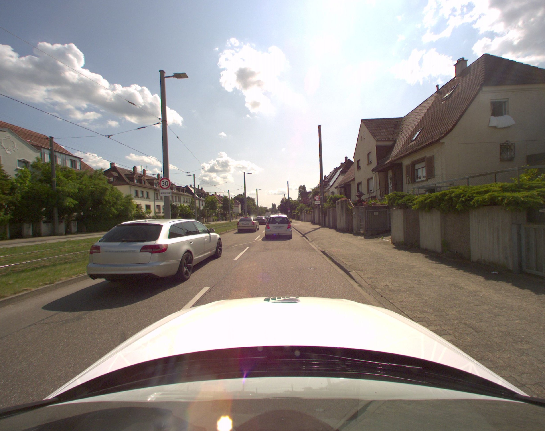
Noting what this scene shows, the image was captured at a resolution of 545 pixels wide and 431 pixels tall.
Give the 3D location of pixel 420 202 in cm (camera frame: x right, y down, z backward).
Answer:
(500, -45, -710)

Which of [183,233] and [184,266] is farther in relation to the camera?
[183,233]

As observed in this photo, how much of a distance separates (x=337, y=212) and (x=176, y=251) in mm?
15598

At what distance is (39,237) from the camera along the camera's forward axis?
22613 mm

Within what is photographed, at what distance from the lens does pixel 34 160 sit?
27102 mm

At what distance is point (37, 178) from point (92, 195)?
6.32m

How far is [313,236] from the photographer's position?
13707 millimetres

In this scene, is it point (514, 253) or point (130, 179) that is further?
point (130, 179)

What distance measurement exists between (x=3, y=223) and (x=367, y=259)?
30.5 meters

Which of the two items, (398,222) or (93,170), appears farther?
(93,170)

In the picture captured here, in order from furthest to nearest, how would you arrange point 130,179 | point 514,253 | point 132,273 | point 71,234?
point 130,179 → point 71,234 → point 514,253 → point 132,273

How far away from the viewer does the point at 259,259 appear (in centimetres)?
741

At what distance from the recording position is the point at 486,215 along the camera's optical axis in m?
4.93

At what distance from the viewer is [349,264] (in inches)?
233

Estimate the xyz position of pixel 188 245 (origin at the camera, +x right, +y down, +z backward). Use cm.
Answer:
(-206, 73, -538)

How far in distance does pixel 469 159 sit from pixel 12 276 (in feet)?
62.9

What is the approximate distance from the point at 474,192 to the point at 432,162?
29.8 ft

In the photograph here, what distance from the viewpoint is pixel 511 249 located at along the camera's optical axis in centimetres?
442

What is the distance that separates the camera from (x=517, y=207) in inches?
168

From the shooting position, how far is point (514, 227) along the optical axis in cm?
436

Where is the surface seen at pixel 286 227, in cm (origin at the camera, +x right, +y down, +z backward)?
(90, 76, -1326)

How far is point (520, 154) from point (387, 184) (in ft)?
25.6

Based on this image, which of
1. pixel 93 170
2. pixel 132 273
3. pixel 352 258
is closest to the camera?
pixel 132 273
